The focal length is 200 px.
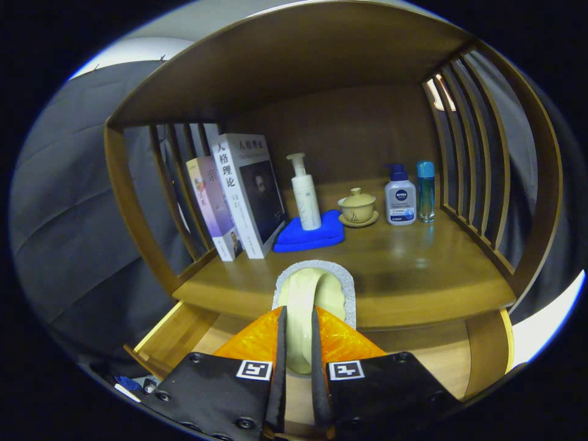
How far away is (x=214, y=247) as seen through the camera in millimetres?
437

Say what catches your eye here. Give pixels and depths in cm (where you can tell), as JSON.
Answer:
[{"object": "folded blue cloth", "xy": [313, 237], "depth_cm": 37.4}, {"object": "slim blue bottle", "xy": [425, 192], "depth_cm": 33.4}, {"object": "saucer", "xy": [365, 223], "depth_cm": 39.4}, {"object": "pale slipper", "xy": [307, 286]}, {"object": "white lotion bottle", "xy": [400, 201], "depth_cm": 35.0}, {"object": "wooden countertop", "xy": [421, 275], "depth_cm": 21.9}]

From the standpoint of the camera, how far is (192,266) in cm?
36.7

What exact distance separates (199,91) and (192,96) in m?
0.02

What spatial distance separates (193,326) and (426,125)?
709 millimetres

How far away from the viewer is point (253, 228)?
359mm

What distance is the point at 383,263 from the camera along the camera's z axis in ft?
0.90

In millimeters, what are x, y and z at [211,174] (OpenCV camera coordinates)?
(-162, -104, 359)

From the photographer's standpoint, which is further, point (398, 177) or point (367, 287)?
point (398, 177)

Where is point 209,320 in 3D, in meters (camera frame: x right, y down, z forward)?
(-0.182, 0.238, 0.346)

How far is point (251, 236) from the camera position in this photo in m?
0.36

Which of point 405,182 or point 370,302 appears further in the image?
point 405,182

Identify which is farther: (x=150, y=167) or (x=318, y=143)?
(x=150, y=167)

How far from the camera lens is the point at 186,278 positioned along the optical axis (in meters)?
0.34

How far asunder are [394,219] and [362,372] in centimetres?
37.2

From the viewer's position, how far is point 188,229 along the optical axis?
383mm

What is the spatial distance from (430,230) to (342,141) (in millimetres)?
298

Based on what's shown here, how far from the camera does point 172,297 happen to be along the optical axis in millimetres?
302
